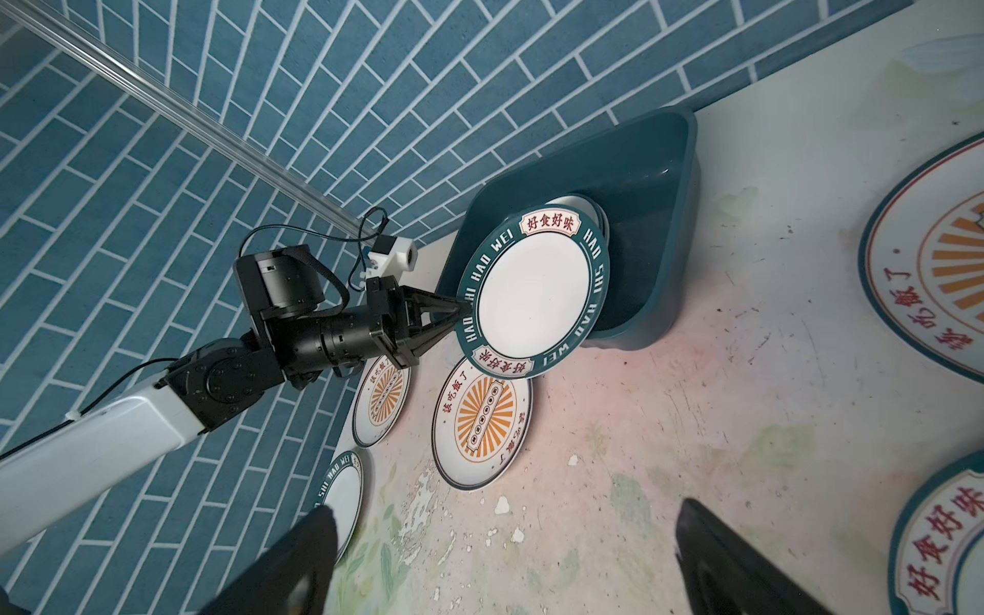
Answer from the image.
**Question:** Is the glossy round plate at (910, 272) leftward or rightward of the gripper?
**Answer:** right

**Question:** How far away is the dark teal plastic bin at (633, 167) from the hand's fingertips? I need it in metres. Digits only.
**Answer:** 0.44

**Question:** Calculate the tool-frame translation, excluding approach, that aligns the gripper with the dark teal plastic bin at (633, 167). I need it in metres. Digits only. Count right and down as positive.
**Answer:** [0.17, -0.05]

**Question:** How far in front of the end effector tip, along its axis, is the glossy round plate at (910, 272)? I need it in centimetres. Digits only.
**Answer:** 16

